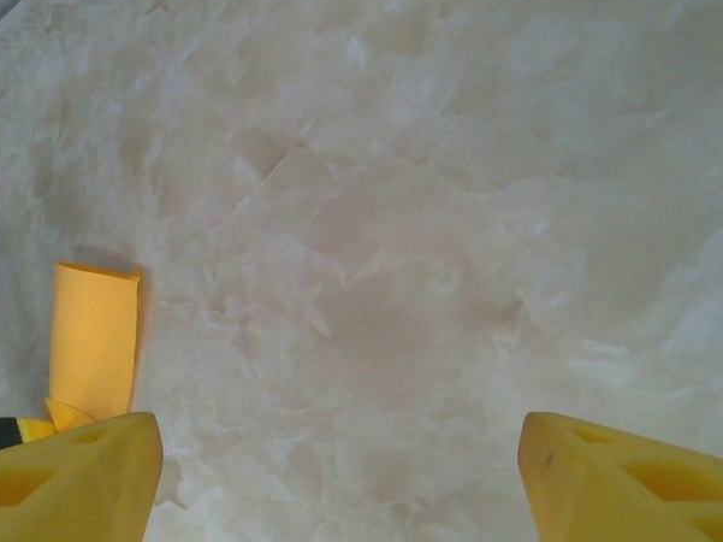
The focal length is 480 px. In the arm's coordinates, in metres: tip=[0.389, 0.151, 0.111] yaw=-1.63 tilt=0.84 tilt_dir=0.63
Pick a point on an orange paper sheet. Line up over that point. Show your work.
Orange paper sheet: at (95, 301)
Where the gripper would land: (497, 389)
Error right in the image ≈ -0.251 m
Error up in the image ≈ 0.042 m
Image right, in the arm's axes = (cos(yaw), sin(yaw)) = (cos(-1.63), sin(-1.63)) = (-0.059, -0.998)
Image up, in the arm's axes = (-sin(yaw), cos(yaw)) = (0.998, -0.059)
Move = error right × image right + error up × image up = -0.251 × (-0.059, -0.998) + 0.042 × (0.998, -0.059) = (0.057, 0.248) m
New position = tip + move = (0.389, 0.151) + (0.057, 0.248) = (0.446, 0.399) m
Length of the move = √(0.057² + 0.248²) = 0.254 m
Lined up to begin with (within 0.02 m)? 0.254 ≥ 0.02, so no
